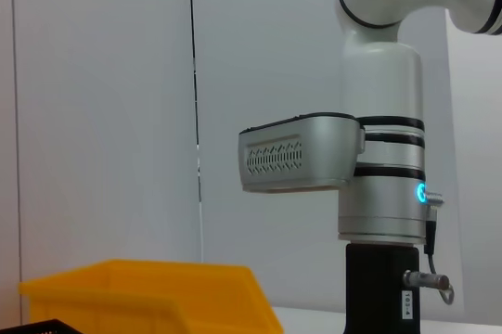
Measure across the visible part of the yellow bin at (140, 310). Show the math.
Actual size ≈ 23.0 cm
Edge pixels: (30, 310), (272, 310)
Size in the image = 272 - 30 = 242 px
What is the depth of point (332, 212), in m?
0.86
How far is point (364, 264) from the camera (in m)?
0.44
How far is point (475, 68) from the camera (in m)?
1.54
